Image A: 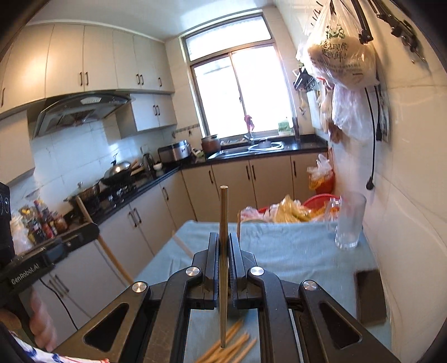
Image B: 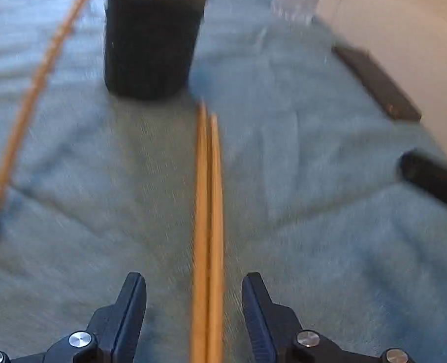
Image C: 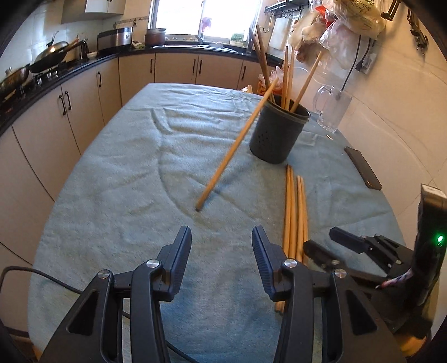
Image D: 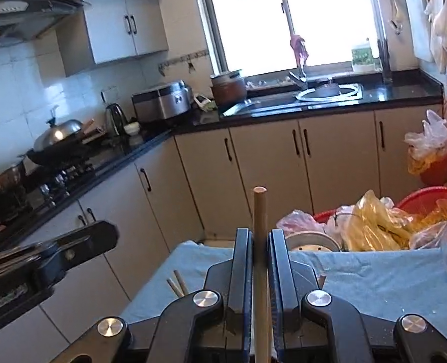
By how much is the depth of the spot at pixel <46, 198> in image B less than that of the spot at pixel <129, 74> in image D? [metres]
1.949 m
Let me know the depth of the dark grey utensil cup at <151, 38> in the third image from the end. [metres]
around 0.189 m
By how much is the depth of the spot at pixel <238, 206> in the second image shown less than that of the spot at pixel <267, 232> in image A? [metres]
0.364 m
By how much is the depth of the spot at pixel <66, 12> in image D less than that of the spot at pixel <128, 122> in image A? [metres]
0.359 m
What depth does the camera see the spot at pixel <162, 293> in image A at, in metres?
around 0.065 m
